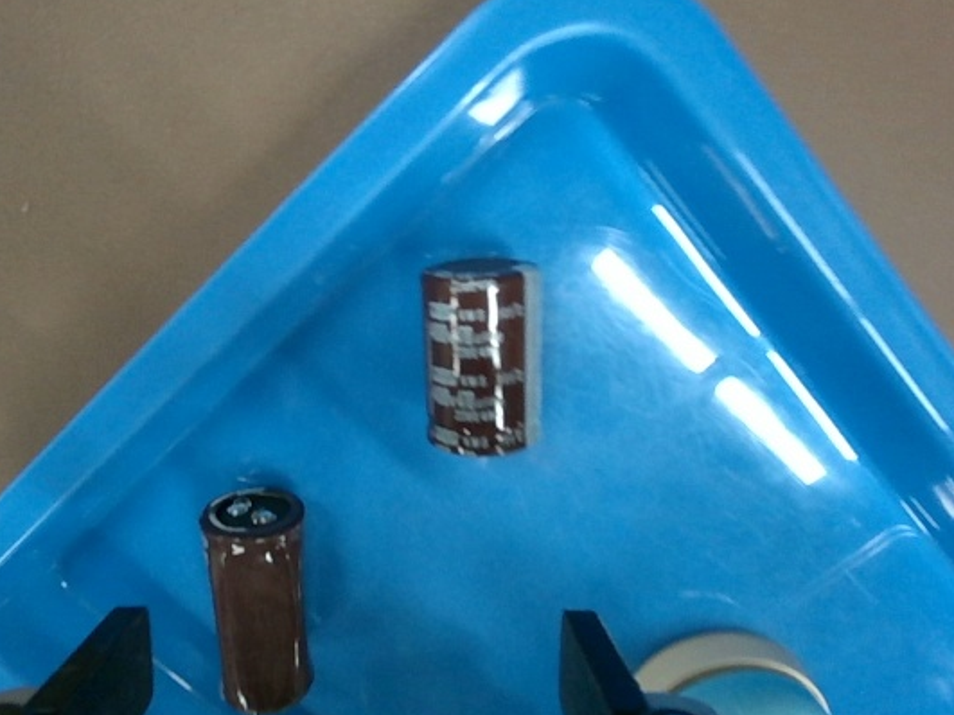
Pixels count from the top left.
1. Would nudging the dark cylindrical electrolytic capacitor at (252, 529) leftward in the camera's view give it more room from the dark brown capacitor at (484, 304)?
yes
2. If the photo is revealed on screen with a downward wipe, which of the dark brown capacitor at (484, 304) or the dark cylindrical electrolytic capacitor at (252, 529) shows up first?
the dark brown capacitor
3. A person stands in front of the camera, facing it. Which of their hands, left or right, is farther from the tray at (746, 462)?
right
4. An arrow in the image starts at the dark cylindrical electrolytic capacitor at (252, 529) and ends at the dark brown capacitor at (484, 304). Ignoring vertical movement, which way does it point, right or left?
right
